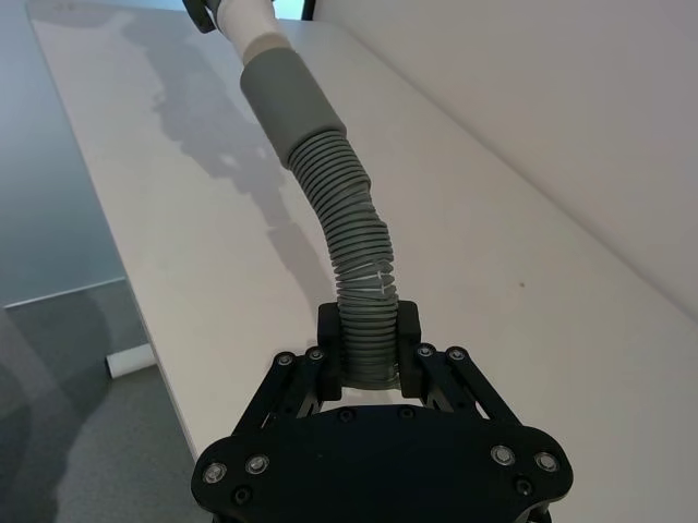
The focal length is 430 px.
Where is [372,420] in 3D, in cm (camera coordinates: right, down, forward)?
(0.6, 4.5, 12.0)

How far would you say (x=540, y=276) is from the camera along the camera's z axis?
400 millimetres

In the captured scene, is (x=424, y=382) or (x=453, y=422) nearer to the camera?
(x=453, y=422)

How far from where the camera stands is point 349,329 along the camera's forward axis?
0.556ft

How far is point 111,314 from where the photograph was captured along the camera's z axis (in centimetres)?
103.1

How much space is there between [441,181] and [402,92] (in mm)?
224

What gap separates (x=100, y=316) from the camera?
1022 mm

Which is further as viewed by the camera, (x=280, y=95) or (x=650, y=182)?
(x=650, y=182)

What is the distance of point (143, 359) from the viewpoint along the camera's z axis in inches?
37.67

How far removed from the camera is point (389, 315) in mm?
169

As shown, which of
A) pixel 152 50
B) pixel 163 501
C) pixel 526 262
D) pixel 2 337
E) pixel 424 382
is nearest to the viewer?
pixel 424 382

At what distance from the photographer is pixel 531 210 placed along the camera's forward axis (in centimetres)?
47.8

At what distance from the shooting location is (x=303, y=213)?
1.282 feet

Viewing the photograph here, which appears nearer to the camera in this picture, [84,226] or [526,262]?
[526,262]

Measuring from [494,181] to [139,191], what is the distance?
1.245ft

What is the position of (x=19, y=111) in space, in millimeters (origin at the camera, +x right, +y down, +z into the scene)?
(-561, -252, 718)

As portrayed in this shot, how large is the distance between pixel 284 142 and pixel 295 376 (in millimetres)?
92

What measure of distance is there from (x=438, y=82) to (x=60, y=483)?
939 millimetres

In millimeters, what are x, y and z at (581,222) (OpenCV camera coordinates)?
(264, -43, 487)

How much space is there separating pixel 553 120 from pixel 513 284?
229mm

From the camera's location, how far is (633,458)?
0.283 metres

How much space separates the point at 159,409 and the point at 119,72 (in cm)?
68.2

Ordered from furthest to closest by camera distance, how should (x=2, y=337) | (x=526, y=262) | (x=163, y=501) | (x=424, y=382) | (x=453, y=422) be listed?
(x=2, y=337) > (x=163, y=501) > (x=526, y=262) > (x=424, y=382) > (x=453, y=422)
